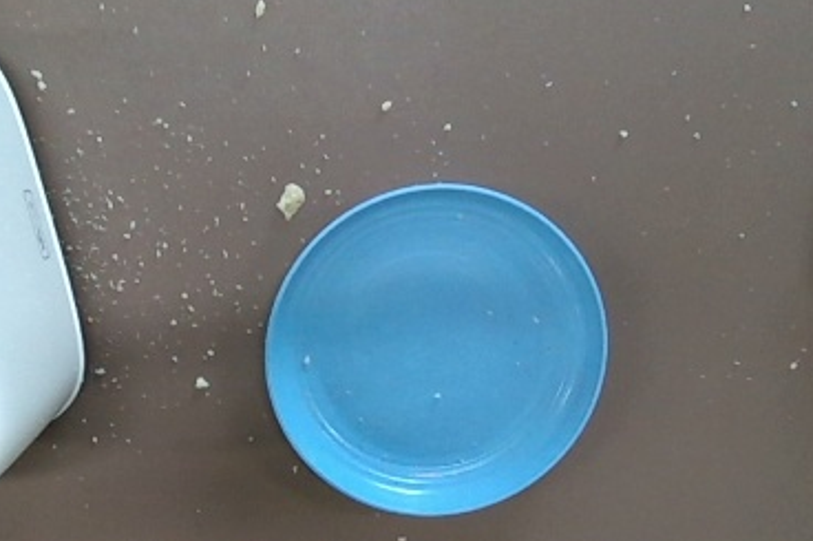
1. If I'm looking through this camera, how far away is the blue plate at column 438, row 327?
51.0cm.
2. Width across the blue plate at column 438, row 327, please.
Close to 19.6cm.
